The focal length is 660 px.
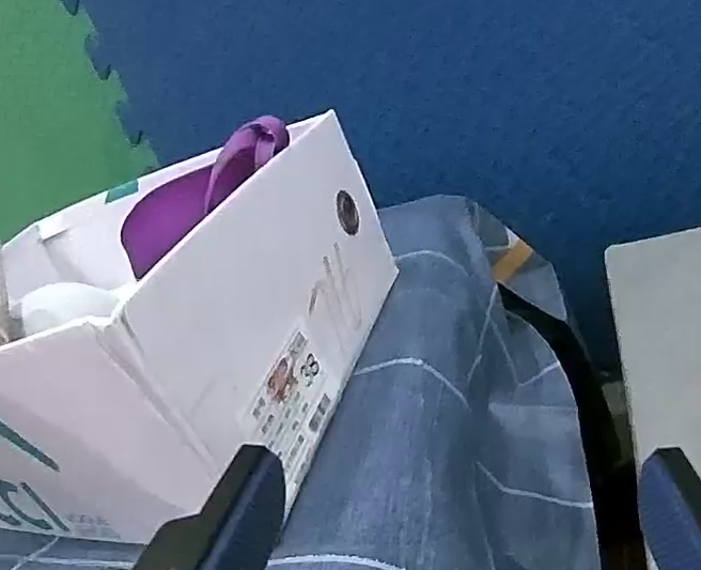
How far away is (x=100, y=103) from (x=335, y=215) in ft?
1.272

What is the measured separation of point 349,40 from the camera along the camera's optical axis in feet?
1.681

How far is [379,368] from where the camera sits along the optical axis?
33.6 cm

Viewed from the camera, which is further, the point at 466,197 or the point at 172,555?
the point at 466,197

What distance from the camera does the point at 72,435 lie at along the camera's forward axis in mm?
243

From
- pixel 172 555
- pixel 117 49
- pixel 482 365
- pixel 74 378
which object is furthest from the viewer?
pixel 117 49

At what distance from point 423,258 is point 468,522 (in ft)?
0.686

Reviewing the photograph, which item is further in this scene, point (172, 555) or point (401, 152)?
point (401, 152)

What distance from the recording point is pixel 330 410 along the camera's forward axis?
0.312 m

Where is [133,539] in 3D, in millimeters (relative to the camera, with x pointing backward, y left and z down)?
(-273, 103, 115)

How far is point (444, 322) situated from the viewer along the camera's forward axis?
0.371m

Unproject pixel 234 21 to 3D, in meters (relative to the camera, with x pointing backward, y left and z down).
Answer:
(-0.529, 0.106, -0.225)

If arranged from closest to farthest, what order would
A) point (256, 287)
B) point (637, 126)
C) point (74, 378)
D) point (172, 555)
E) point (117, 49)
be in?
point (172, 555), point (74, 378), point (256, 287), point (637, 126), point (117, 49)

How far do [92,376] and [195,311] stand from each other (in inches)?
1.82

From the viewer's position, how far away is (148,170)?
641 millimetres

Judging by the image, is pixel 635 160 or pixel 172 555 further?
pixel 635 160

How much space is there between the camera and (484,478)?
30.8 cm

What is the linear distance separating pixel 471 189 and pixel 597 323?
17.5cm

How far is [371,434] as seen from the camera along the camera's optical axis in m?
0.291

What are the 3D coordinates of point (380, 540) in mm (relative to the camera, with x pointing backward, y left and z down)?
(-232, -9, 95)

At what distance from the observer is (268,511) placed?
0.108 m

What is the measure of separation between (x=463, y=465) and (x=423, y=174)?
31.7 centimetres

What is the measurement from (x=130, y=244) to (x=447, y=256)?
207 mm
